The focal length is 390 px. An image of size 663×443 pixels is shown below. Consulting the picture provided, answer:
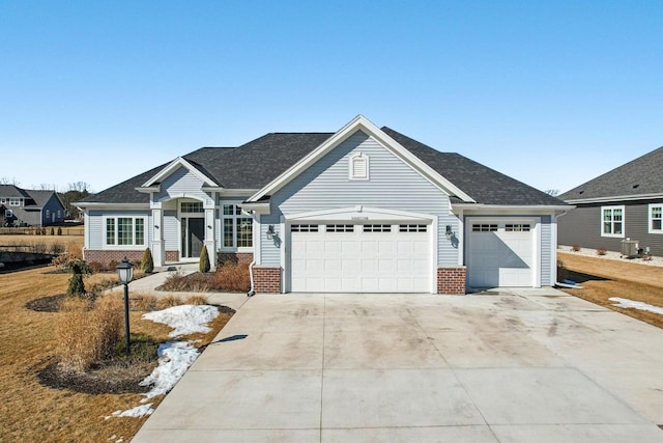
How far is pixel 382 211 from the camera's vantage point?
13.3 meters

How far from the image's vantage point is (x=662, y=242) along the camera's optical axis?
73.7 ft

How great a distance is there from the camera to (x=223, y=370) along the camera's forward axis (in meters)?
7.02

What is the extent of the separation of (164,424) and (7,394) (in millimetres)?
2855

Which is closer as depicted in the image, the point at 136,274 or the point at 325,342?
the point at 325,342

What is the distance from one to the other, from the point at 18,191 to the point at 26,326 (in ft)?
244

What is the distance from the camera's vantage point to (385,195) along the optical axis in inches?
526

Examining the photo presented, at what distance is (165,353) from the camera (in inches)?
305

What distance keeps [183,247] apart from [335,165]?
11197 millimetres

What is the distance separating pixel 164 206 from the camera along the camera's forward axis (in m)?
19.4

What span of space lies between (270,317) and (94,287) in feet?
24.6

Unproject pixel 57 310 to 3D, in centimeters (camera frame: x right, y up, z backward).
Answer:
(-774, -252, -1112)

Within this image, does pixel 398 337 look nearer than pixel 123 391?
No

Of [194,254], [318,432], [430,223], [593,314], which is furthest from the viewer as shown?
[194,254]

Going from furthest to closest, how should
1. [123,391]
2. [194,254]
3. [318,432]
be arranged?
[194,254]
[123,391]
[318,432]

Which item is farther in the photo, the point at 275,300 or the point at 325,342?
the point at 275,300

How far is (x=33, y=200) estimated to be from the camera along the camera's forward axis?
222 feet

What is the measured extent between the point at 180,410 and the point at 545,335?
7849mm

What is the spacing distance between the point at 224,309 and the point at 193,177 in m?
9.80

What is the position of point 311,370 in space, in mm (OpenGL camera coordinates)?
(-361, -2668, -7039)

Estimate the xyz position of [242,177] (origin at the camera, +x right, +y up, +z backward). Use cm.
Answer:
(-445, 219, -1977)

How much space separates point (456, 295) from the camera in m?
13.2

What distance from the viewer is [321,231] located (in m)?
13.5
